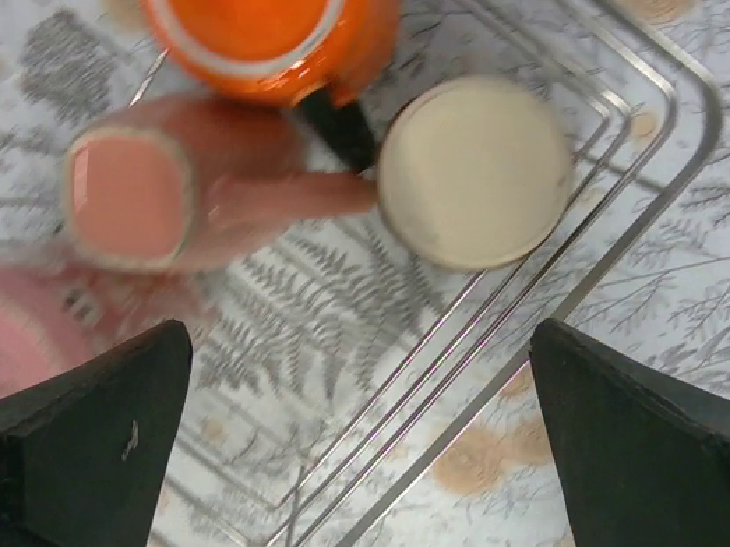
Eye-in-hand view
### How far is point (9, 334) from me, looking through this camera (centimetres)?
Around 20.8 cm.

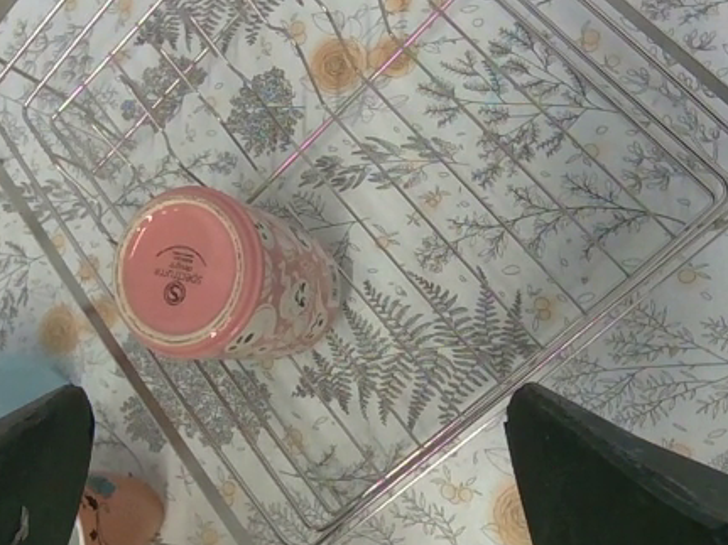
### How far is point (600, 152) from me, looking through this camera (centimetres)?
Around 44.3 cm.

